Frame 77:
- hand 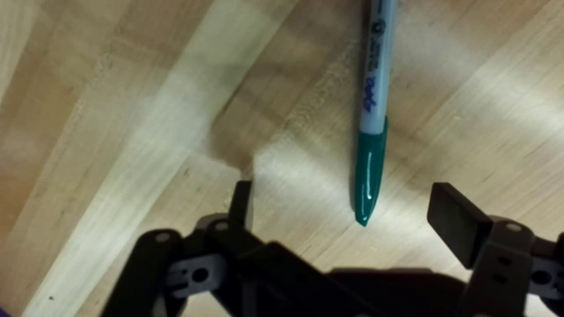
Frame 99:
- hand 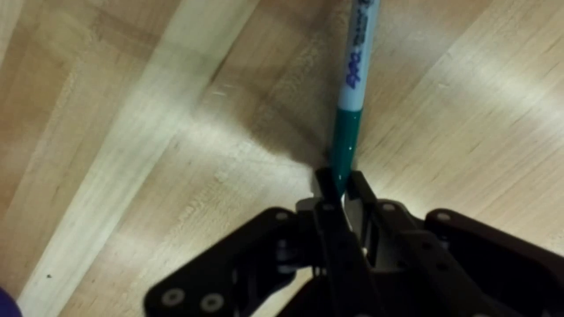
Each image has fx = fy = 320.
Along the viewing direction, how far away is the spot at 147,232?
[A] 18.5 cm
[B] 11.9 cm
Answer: A
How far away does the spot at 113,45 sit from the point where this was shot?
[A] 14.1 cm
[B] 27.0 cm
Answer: A
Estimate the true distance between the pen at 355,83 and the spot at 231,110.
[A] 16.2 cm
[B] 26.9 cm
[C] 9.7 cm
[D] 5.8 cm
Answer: D
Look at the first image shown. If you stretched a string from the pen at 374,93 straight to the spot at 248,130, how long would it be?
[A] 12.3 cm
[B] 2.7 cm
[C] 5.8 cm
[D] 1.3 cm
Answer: C
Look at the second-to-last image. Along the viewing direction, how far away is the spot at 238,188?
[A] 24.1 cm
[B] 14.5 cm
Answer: B
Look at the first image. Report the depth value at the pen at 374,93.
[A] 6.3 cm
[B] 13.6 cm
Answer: B
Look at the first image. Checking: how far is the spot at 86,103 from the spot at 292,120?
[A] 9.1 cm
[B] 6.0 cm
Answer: A
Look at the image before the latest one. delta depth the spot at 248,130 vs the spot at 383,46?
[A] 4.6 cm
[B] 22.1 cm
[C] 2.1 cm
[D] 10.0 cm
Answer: C
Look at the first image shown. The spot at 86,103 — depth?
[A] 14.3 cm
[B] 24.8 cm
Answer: A
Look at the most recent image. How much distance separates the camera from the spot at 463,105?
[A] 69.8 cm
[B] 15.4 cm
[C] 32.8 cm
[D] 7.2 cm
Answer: B
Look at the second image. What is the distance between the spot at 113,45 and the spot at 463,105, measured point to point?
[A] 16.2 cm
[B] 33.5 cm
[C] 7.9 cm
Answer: A
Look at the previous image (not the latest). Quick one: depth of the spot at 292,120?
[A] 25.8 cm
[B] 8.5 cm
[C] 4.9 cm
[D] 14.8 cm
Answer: D
